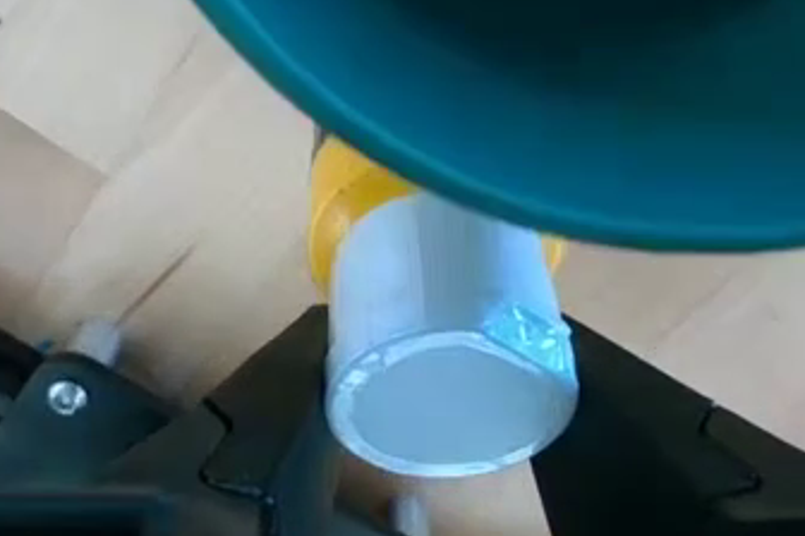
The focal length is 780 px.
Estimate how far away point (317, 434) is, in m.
0.078
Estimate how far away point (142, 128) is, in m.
0.184
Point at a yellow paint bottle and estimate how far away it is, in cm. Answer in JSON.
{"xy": [427, 331], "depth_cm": 7.5}
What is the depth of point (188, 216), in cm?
19.4
